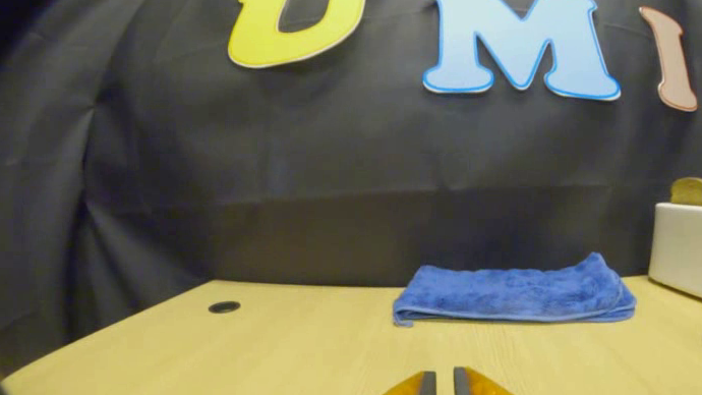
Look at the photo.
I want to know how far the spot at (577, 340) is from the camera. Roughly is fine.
Somewhere near 27 cm.
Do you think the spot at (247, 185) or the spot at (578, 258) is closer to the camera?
The spot at (578, 258) is nearer the lens.
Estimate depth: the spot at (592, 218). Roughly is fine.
44 cm, roughly.
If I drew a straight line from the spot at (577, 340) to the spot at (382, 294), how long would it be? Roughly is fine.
About 33 cm apart.
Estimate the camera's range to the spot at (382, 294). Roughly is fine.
I'd say 52 cm.
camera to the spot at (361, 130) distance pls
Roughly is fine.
Around 56 cm.
